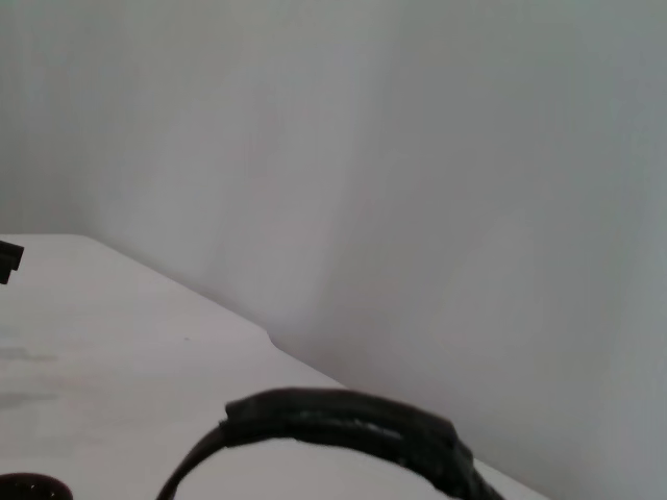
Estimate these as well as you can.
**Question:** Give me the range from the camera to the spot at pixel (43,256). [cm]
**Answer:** 80.5 centimetres

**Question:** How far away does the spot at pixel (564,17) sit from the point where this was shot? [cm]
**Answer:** 47.6 centimetres

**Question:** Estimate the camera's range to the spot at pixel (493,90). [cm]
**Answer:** 51.7 centimetres

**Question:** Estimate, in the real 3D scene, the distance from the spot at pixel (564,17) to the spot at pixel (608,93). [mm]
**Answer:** 68 millimetres

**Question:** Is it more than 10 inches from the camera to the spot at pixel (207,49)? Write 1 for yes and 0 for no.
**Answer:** 1

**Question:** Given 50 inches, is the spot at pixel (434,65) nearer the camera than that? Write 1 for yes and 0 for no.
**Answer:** 1

